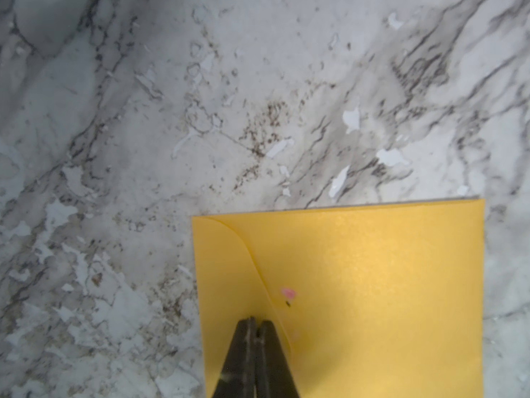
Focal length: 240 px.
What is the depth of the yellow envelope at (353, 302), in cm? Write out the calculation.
Actual size ≈ 10.3 cm
Edge pixels: (199, 302), (482, 302)
Size in pixels = 482 − 199 = 283 px
Depth = focal length × actual size / size in pixels = 240 × 10.3 / 283 = 8.7 cm
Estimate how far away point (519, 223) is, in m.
0.085
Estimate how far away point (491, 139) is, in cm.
8.3
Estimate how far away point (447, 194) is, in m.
0.086
